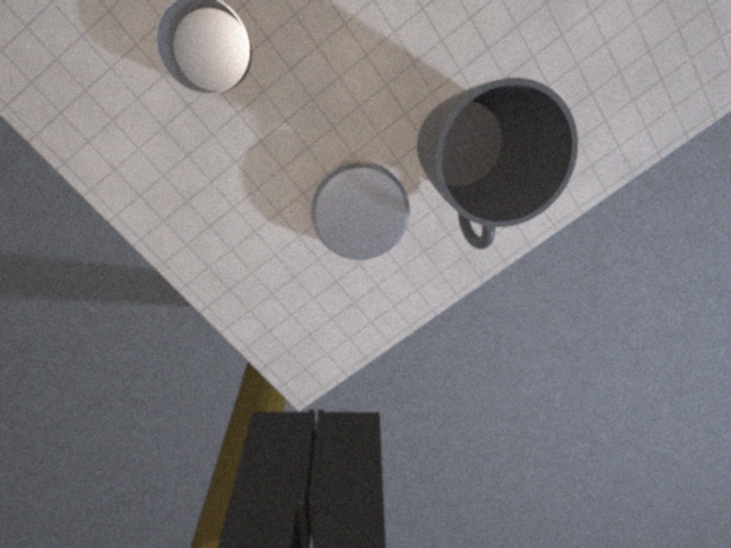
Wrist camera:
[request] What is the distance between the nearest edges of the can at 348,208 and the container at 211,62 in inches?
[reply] 3.8 inches.
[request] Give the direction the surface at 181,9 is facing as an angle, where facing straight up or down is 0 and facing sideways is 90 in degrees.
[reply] 85°.
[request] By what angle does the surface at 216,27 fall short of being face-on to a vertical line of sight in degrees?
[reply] 0°.
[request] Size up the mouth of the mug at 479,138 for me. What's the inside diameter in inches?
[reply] 3.5 inches.
